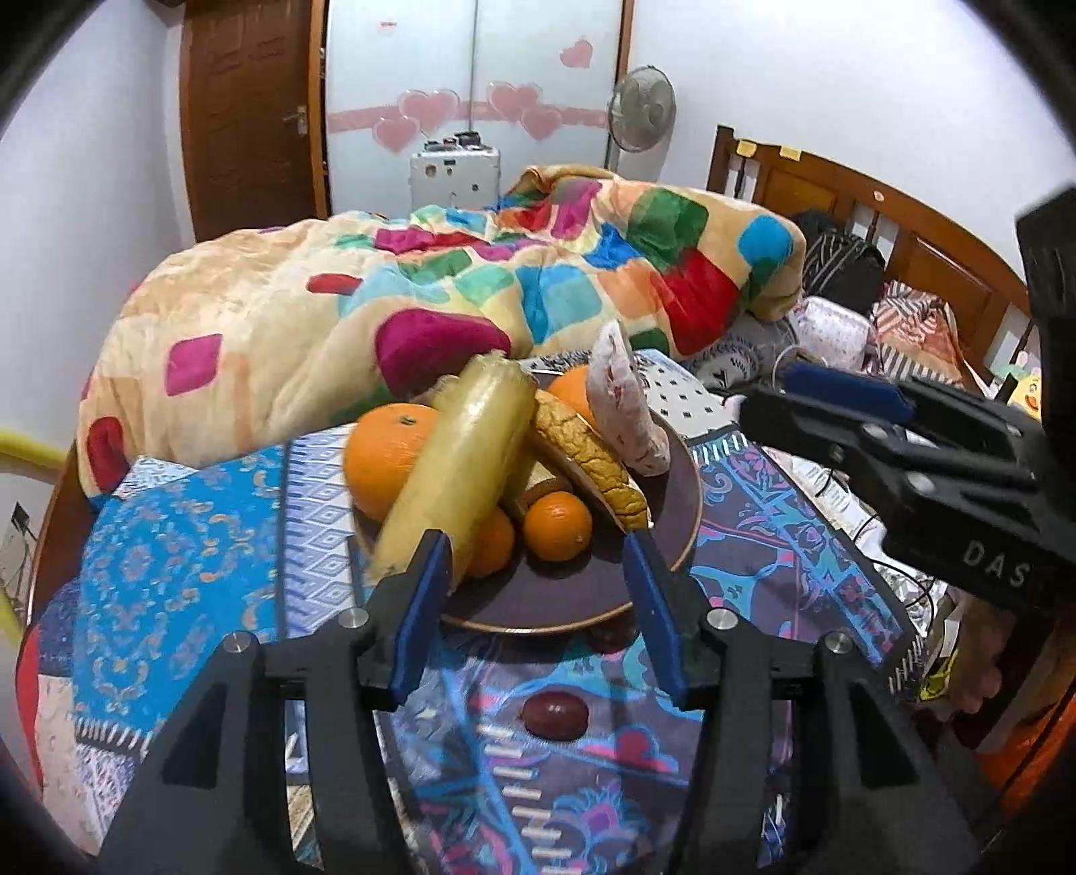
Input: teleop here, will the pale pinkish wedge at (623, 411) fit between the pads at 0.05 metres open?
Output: yes
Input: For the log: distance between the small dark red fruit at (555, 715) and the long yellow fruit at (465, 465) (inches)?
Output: I'd say 4.1 inches.
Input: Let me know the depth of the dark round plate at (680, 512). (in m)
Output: 0.209 metres, roughly.
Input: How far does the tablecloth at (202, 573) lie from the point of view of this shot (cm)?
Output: 17.3 centimetres or so.
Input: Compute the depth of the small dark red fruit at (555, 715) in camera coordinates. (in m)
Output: Somewhere near 0.133 metres.
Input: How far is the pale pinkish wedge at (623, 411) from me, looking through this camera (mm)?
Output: I'd estimate 173 millimetres.
